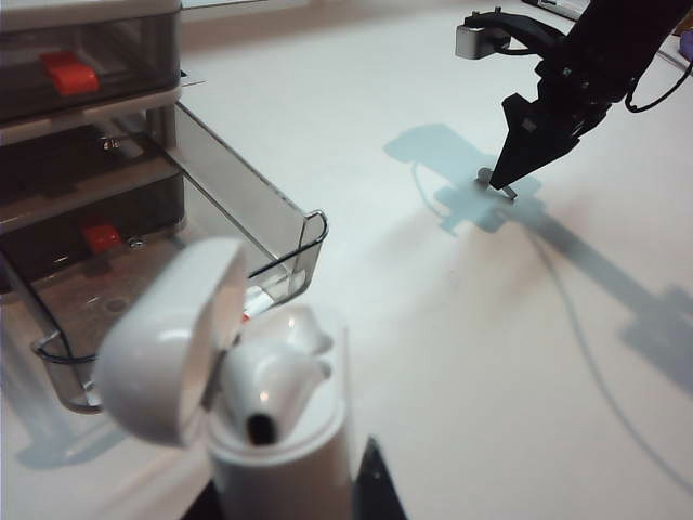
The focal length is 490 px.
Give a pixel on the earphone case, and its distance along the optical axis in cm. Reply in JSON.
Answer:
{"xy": [276, 434], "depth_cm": 6.3}

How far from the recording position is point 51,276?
29.0 centimetres

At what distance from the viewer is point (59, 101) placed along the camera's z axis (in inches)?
9.11

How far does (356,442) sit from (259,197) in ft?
0.462

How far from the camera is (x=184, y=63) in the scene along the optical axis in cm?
50.5

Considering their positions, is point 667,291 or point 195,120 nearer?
point 195,120

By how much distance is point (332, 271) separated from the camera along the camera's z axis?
349 mm

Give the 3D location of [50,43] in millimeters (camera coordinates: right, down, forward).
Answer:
(-132, -94, 213)

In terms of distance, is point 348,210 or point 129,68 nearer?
point 129,68

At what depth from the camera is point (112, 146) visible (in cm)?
29.4

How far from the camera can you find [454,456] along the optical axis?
0.272 m

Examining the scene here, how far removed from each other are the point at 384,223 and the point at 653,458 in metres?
0.239

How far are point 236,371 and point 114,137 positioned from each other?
0.281 meters

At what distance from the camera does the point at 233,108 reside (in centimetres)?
46.8

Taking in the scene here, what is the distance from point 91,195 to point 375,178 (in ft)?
0.776

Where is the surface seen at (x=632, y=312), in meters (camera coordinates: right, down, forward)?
(0.218, 0.040, 0.389)

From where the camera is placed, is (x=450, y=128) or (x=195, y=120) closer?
(x=195, y=120)

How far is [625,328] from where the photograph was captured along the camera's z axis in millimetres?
373
